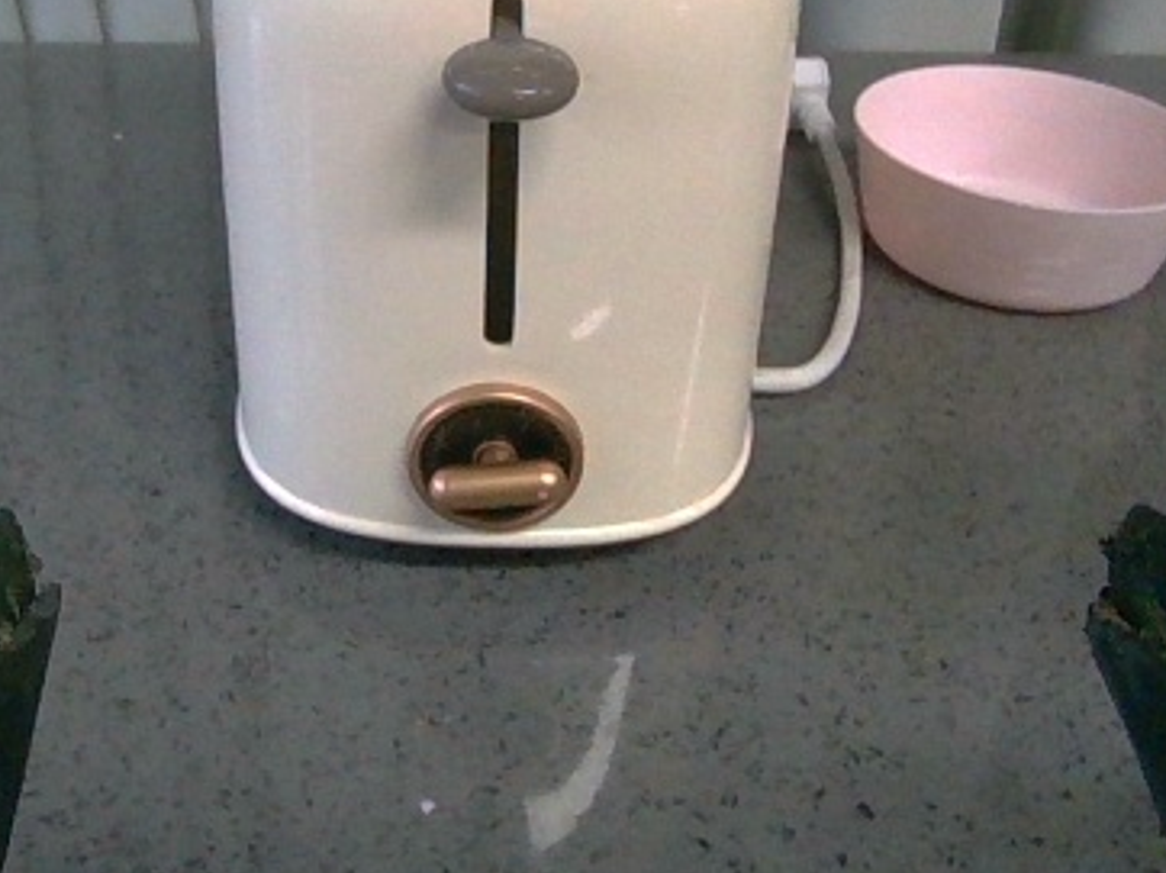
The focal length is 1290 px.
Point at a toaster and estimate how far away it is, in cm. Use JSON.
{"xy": [504, 62], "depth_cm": 22.4}
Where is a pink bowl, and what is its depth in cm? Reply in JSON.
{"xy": [961, 198], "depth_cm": 39.5}
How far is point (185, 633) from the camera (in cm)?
29.4
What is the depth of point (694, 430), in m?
0.292
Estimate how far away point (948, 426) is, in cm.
36.3
